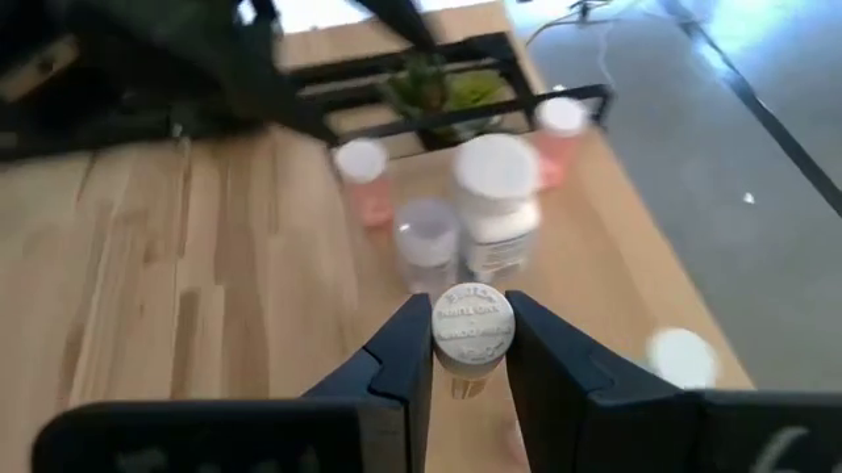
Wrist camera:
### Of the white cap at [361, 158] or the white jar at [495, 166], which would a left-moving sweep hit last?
the white cap

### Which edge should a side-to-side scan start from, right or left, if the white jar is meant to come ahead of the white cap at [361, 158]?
right

